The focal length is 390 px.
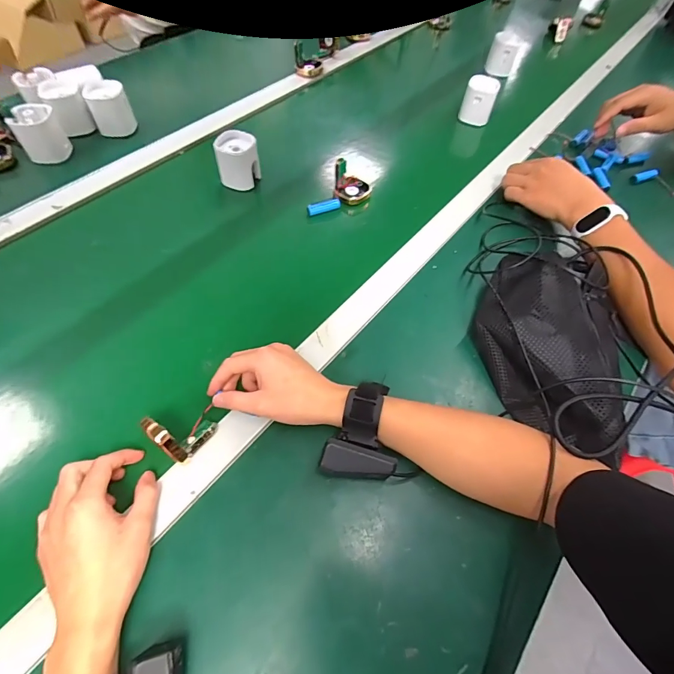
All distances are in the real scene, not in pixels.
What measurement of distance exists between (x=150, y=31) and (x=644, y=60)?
57.15 inches

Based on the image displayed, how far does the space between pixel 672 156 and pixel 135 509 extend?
986 millimetres

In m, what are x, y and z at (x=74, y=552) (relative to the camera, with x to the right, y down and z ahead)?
(-0.198, 0.163, 0.301)

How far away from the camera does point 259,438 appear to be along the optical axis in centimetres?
40.0

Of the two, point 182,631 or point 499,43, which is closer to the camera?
point 182,631

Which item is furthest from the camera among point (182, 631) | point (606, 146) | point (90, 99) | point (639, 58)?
point (639, 58)

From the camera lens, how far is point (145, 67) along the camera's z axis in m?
0.919

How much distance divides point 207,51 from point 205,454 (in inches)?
42.92

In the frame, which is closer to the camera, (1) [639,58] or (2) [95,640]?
(2) [95,640]

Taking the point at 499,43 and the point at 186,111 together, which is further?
the point at 186,111

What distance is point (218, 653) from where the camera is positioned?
31.7 centimetres

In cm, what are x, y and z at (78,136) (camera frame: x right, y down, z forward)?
(-42.7, -33.3, 65.3)

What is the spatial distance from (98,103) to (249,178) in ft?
0.936

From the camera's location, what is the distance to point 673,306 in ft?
1.434

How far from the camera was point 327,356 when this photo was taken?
457mm

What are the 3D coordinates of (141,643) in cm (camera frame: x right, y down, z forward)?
(-15.2, 23.9, 31.0)

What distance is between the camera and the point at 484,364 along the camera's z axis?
18.21 inches

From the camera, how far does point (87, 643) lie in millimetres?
277

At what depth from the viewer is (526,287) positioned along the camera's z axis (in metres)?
0.451

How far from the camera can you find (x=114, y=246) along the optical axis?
57.2 centimetres

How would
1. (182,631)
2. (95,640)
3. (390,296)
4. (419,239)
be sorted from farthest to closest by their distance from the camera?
1. (419,239)
2. (390,296)
3. (182,631)
4. (95,640)

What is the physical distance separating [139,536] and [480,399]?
0.361m

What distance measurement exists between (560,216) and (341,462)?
0.467 meters
